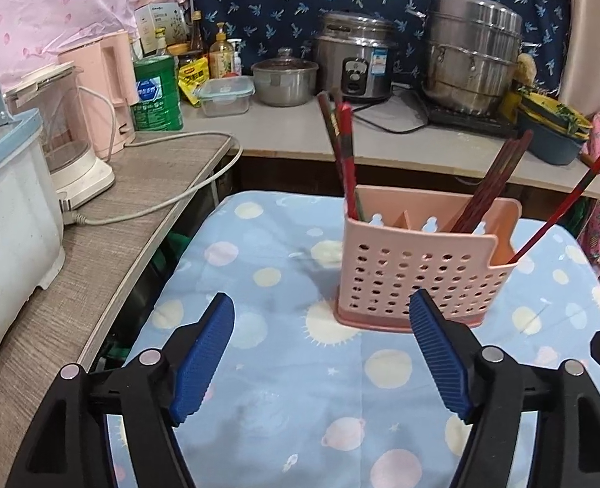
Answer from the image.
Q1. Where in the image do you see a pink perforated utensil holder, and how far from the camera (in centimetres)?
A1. (423, 273), 26.1 cm

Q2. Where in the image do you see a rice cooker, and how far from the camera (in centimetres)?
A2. (354, 55), 68.1 cm

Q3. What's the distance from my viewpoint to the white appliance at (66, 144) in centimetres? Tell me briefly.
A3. 44.2 cm from the camera.

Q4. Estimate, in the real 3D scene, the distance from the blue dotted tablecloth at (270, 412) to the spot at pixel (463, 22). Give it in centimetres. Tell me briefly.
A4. Just about 83.4 cm.

